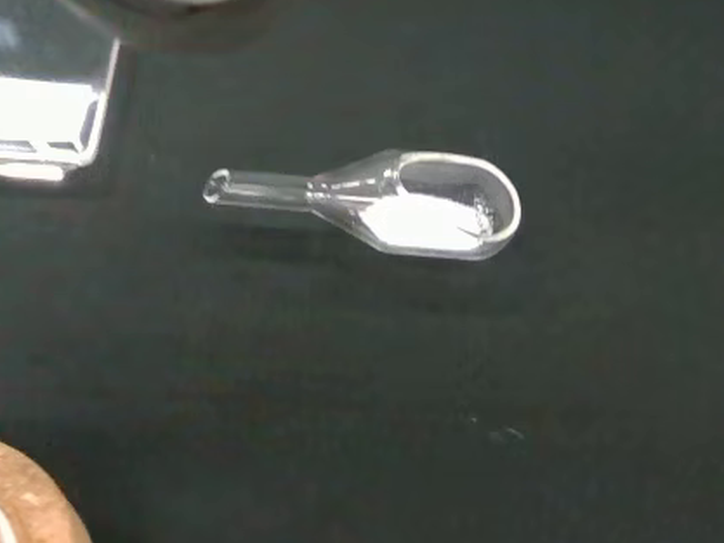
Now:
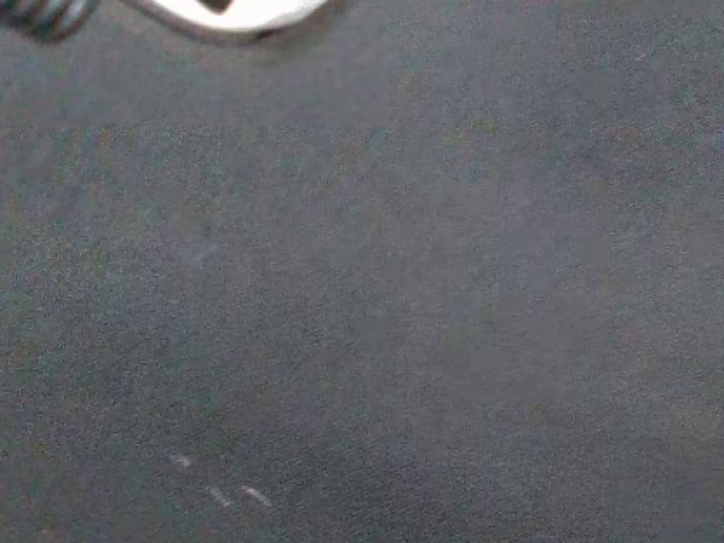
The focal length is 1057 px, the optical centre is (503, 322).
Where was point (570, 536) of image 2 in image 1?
[688, 433]
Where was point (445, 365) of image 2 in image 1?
[599, 348]
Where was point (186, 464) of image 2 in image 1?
[473, 421]
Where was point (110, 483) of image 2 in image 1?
[437, 436]
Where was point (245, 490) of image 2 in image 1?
[507, 430]
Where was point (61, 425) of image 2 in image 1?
[404, 409]
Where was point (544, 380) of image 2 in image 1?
[656, 349]
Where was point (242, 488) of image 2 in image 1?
[505, 430]
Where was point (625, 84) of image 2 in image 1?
[670, 165]
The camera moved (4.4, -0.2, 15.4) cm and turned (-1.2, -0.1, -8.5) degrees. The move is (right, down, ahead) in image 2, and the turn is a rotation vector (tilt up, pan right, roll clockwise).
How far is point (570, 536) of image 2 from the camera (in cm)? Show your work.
Match in image 1: (688, 433)
Lens distortion: small
Corrected for the turn = (688, 433) rotated by (1.2, 0.1, 8.5) degrees = (673, 437)
Shift in x = 673 - 570 = 103 px
Pixels from centre = 673 - 503 = 170 px
Depth = (focal length * move right - pixels from centre * move ahead) / shift = (1057 * 4.4 - 170 * 15.4) / 103 = (4650.8 - 2618) / 103 = 2032.8 / 103 = 19.7 cm
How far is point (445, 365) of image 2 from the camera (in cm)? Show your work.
Match in image 1: (599, 348)
Lens distortion: small
Corrected for the turn = (599, 348) rotated by (1.2, 0.1, 8.5) degrees = (598, 340)
Shift in x = 598 - 445 = 153 px
Pixels from centre = 598 - 503 = 95 px
Depth = (focal length * move right - pixels from centre * move ahead) / shift = (1057 * 4.4 - 95 * 15.4) / 153 = (4650.8 - 1463) / 153 = 3187.8 / 153 = 20.8 cm
